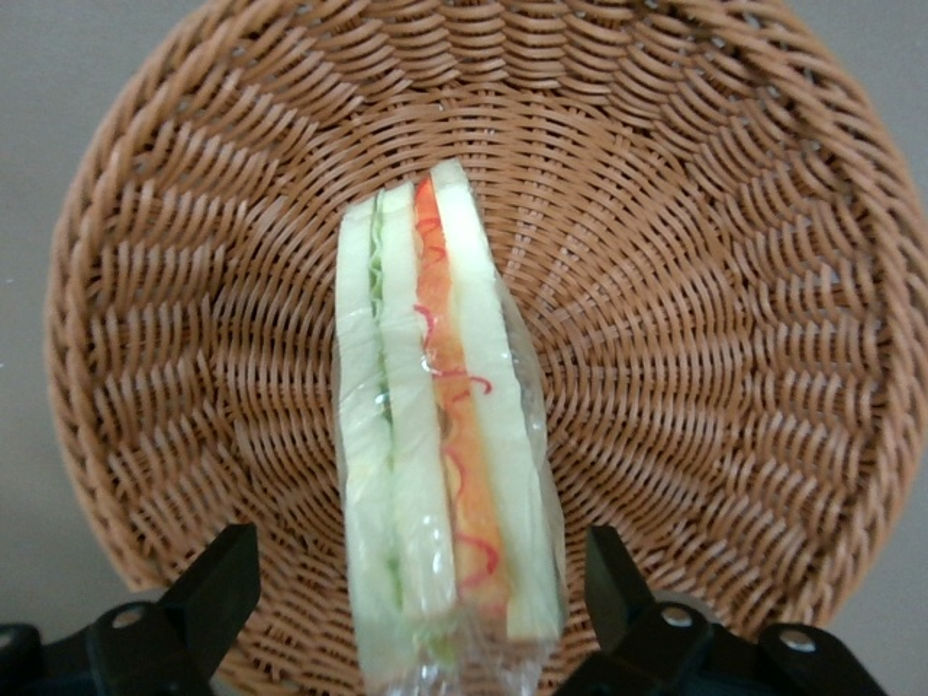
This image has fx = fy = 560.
> To drop the basket located at <754, 290> out of the shot soonest, which way should the camera pan, right or left?
A) right B) left
B) left
> Which vertical rule-of-thirds line is the basket located at <754, 290> farther from: right or left?
A) left B) right
A) left
